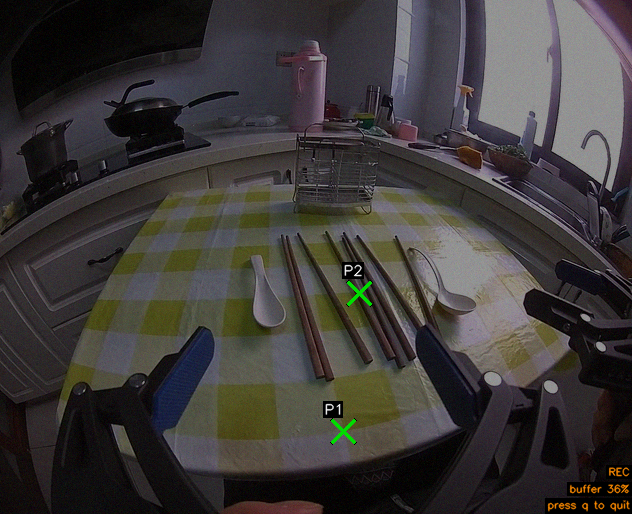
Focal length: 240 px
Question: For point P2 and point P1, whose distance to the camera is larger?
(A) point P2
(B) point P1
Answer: A

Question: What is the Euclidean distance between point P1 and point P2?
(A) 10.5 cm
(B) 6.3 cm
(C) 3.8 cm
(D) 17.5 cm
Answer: D

